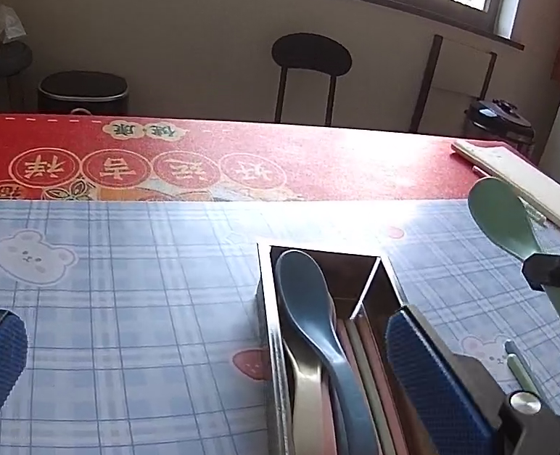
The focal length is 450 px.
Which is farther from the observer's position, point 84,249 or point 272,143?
point 272,143

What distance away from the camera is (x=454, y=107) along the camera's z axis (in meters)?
1.687

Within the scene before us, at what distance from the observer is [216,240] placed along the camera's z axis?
360mm

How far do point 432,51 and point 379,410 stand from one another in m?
1.553

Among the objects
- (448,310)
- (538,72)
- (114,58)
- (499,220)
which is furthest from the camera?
(538,72)

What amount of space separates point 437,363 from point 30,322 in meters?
0.238

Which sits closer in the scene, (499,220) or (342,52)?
(499,220)

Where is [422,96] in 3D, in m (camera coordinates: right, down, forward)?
(0.553, -0.478, 1.584)

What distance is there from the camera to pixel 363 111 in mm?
1529

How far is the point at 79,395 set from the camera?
0.692 feet

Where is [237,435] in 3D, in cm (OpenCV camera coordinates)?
(-1.9, 11.0, 21.9)

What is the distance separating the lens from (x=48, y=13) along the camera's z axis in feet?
3.181

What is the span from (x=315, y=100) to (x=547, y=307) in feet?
3.707

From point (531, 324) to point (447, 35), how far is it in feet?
4.765

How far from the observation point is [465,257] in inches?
16.69

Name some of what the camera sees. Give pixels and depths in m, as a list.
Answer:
- blue spoon [316, 318]: 0.270 m

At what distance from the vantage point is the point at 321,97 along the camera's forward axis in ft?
4.568

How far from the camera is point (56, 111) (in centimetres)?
92.4
